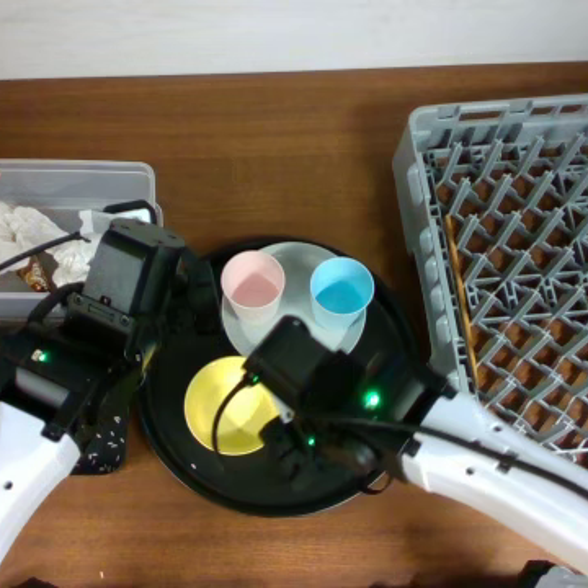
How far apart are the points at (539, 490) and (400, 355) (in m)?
0.129
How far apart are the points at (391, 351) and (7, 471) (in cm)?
26.9
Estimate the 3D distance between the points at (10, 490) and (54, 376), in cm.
7.3
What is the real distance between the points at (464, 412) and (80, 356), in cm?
25.4
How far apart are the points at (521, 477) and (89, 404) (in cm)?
27.3
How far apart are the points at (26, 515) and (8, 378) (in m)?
0.086
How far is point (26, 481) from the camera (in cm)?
44.3
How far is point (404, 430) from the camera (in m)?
0.498
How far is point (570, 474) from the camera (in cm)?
45.7
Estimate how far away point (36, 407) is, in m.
0.460
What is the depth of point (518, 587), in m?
0.707
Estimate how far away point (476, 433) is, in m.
0.485
